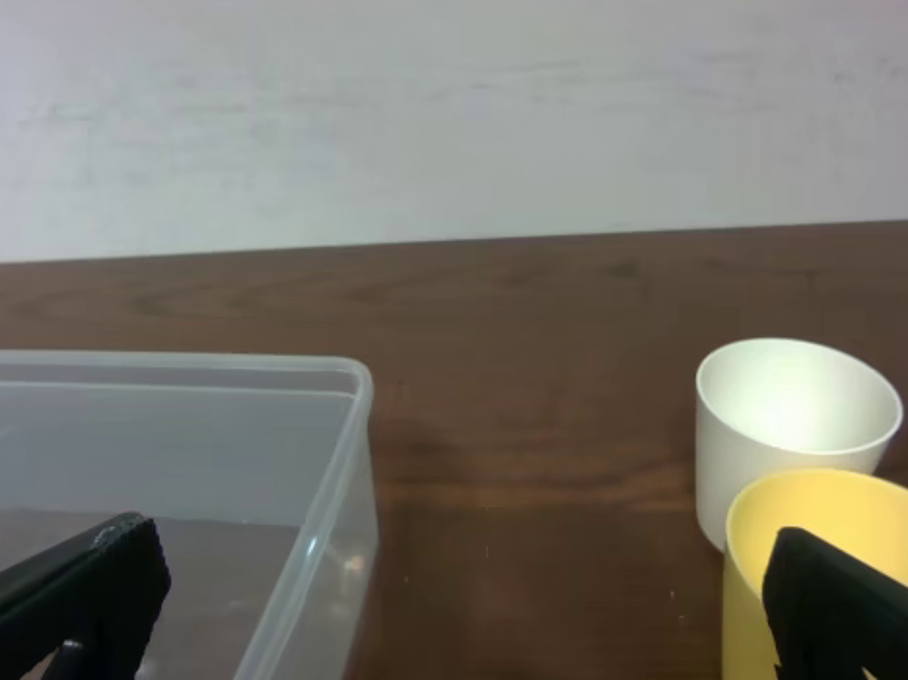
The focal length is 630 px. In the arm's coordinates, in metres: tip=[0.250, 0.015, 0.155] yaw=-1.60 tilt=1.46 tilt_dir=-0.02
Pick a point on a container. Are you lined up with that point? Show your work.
Container: at (4, 443)
Where the gripper would land if lowered vertically: below the picture
Gap right in the picture: about -0.247 m
Gap up in the picture: about 0.184 m
Picture right, in the arm's axes = (cos(yaw), sin(yaw)) = (cos(-1.60), sin(-1.60)) = (-0.029, -1.000)
Picture up, in the arm's axes = (-sin(yaw), cos(yaw)) = (1.000, -0.029)
Move = gap right * picture right + gap up * picture up = -0.247 * (-0.029, -1.000) + 0.184 * (1.000, -0.029) = (0.191, 0.242) m
New position = tip + move = (0.250, 0.015) + (0.191, 0.242) = (0.441, 0.257) m
Length of the move = sqrt(0.191^2 + 0.242^2) = 0.308 m
Lined up (within 0.02 m)? 0.308 >= 0.02, so no
